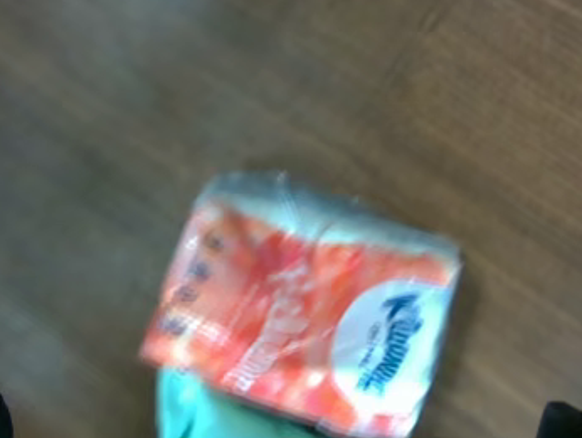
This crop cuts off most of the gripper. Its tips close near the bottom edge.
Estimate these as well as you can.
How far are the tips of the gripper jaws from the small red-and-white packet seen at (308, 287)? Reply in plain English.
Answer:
From the fingertips, the distance to the small red-and-white packet seen at (308, 287) comes to 4.7 cm.
